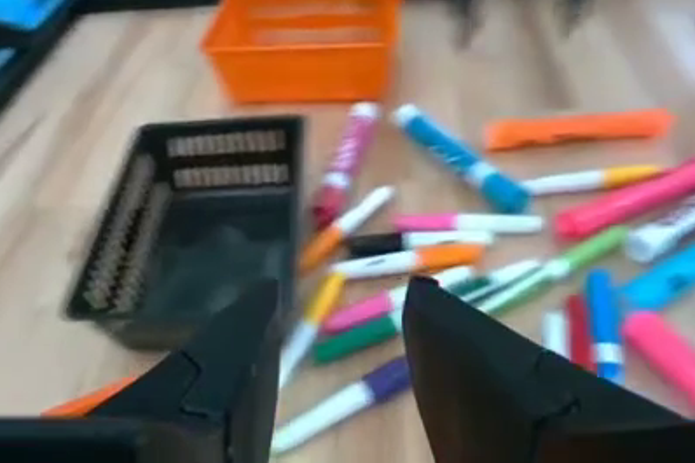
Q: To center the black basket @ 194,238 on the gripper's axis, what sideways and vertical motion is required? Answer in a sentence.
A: In the gripper frame, pointing the fingers straight at the black basket @ 194,238 calls for a shift of 3.0 in left and 3.5 in down.
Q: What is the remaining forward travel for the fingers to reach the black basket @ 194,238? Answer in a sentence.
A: The remaining forward travel before the fingers are even with the black basket @ 194,238 is 9.6 in.
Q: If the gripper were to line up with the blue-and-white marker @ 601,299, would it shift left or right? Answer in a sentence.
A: Compared with the jaws, the blue-and-white marker @ 601,299 is off to the right.
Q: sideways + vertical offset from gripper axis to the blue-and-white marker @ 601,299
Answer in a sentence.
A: The alignment correction needed for the blue-and-white marker @ 601,299 in the gripper's frame is 5.8 in right and 3.4 in down.
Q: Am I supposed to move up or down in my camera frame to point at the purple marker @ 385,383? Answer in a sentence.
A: In image space, the end effector points at the purple marker @ 385,383 after moving down.
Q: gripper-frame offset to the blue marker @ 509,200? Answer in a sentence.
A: The fingertips will meet the blue marker @ 509,200 after a gripper-frame move of 4.7 in right, 2.2 in down and 9.0 in forward.
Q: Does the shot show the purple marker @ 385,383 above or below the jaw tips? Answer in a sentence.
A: In the shot, the purple marker @ 385,383 is below the jaw tips.
